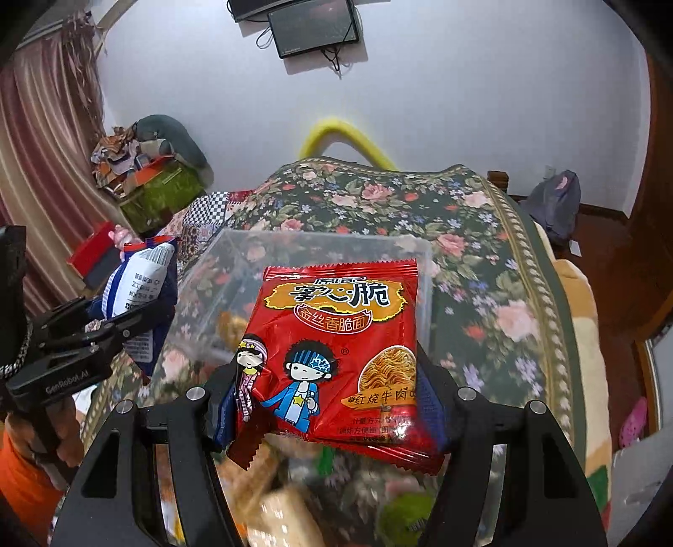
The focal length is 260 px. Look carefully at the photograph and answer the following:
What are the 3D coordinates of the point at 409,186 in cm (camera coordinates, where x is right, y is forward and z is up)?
(17.4, 51.7, 19.9)

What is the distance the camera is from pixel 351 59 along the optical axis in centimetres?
91.0

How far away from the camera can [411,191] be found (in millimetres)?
493

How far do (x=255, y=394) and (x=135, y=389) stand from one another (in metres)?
0.385

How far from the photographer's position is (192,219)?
0.937 metres

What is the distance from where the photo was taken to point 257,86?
1.078m

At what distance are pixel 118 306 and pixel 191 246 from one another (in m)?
0.869

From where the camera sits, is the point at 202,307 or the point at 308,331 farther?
the point at 202,307

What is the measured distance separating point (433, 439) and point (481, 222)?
0.406m

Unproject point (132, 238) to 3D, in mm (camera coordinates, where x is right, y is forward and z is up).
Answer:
(-819, 850, 169)

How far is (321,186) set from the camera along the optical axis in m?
0.548

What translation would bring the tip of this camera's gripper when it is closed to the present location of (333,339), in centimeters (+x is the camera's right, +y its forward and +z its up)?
(0.1, -3.0, 1.3)

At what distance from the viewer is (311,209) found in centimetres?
45.7

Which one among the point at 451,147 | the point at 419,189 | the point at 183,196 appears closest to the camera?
the point at 419,189

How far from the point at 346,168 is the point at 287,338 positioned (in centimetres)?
59.3

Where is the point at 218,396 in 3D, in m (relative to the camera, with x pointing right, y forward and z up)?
(-0.036, 0.075, -0.039)

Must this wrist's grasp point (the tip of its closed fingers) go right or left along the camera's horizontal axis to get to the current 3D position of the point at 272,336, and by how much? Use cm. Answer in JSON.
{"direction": "left", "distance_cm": 2.4}

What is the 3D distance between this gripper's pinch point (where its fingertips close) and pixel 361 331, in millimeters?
34

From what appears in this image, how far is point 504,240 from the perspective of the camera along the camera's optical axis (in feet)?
1.062

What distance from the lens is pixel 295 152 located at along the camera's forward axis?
1.352 metres

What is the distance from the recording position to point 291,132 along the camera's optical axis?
49.78 inches

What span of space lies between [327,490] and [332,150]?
1.440m

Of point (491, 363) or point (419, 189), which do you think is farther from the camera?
point (419, 189)

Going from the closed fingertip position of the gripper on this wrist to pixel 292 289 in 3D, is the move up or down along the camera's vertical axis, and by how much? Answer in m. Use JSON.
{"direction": "up", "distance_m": 0.031}

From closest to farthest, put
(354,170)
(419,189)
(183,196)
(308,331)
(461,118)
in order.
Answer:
(308,331) → (419,189) → (354,170) → (461,118) → (183,196)

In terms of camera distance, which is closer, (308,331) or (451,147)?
(308,331)

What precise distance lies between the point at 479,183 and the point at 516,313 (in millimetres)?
324
